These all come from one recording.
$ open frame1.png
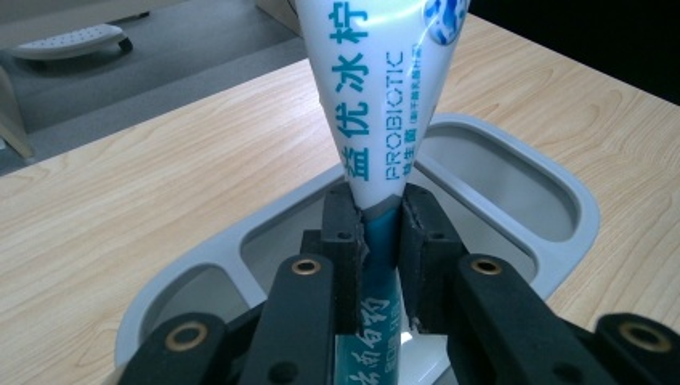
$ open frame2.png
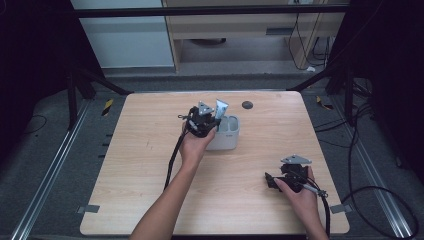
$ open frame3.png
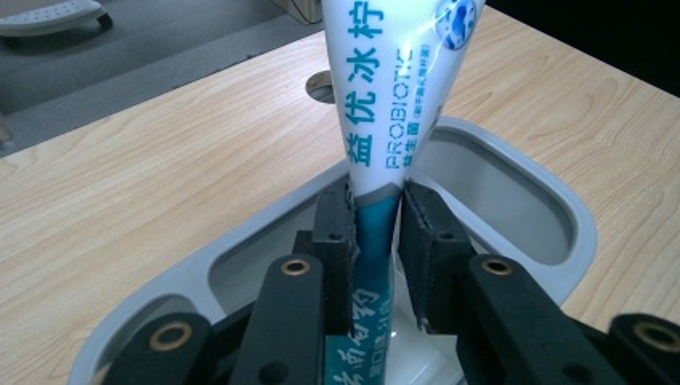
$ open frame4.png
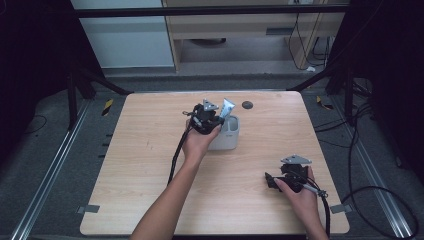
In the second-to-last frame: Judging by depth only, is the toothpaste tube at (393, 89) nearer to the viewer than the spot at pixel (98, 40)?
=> yep
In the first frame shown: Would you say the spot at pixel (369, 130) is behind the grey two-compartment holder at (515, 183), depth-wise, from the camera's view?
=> nope
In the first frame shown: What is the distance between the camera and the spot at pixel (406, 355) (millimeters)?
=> about 192 mm
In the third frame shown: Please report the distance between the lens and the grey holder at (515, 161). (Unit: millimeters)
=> about 128 mm
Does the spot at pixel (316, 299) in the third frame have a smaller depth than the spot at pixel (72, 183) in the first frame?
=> yep
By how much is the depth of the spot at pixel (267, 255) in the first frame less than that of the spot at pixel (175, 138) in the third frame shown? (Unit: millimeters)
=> 162 mm
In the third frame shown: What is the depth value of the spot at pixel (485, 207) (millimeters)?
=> about 144 mm
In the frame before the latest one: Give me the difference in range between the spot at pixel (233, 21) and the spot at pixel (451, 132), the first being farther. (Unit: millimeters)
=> about 1442 mm
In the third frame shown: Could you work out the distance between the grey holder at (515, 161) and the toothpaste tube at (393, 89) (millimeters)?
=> about 75 mm
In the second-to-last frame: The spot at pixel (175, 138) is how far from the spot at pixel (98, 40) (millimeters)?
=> about 1601 mm
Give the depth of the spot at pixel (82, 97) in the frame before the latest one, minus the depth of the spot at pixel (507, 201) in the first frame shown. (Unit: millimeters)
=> 1111 mm
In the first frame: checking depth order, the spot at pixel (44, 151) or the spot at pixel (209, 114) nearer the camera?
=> the spot at pixel (209, 114)
